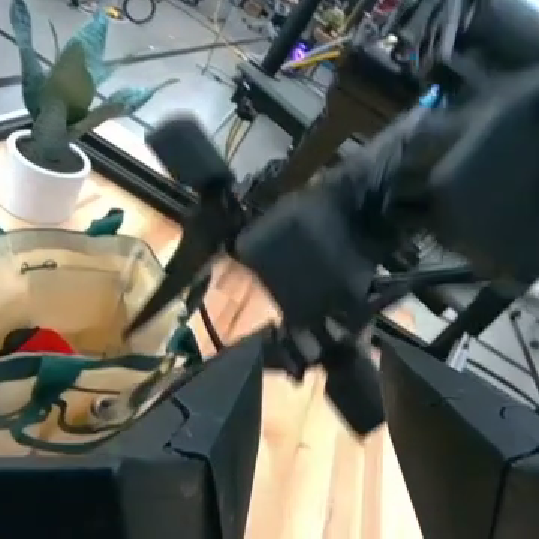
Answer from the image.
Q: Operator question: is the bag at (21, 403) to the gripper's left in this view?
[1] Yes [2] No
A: 1
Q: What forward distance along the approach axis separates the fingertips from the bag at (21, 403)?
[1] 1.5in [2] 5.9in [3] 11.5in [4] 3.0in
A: 2
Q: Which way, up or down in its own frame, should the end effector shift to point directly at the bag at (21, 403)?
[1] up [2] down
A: 2
